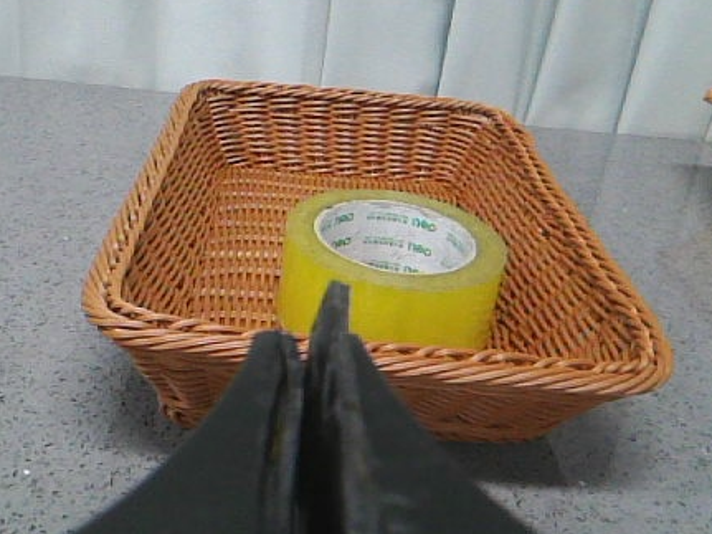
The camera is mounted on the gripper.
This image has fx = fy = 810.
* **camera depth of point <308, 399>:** 0.110 metres
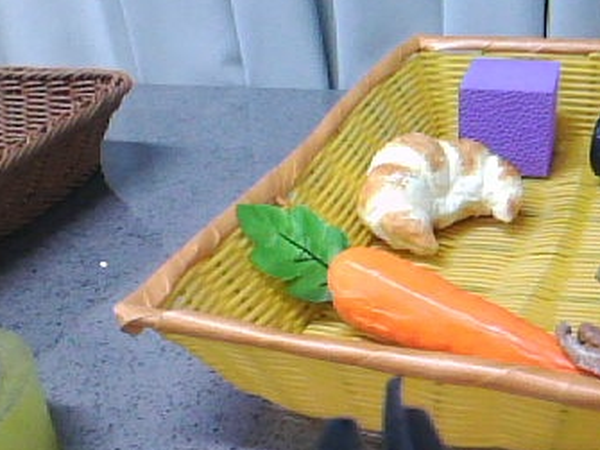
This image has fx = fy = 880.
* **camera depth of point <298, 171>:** 0.507 metres
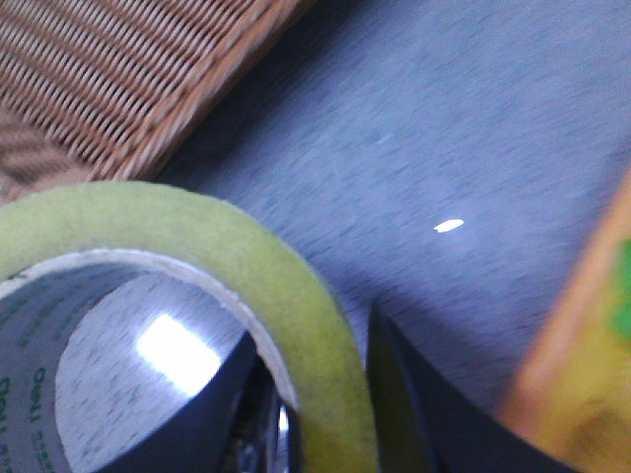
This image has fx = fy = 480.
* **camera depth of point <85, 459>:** 0.240 metres
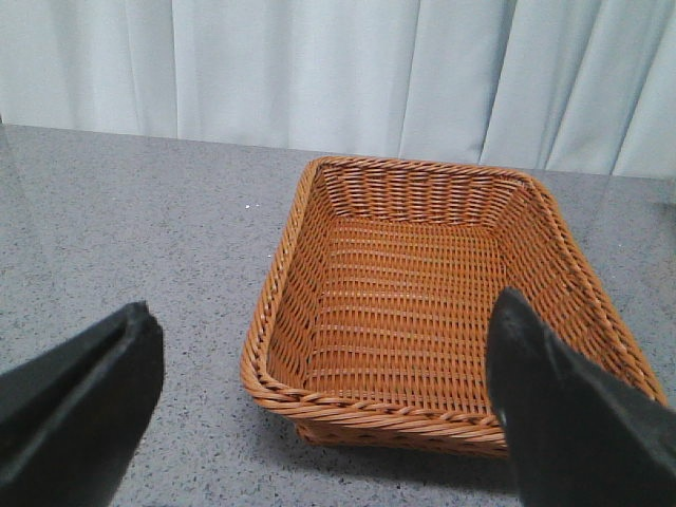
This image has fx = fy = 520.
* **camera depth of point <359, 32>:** 0.652 metres
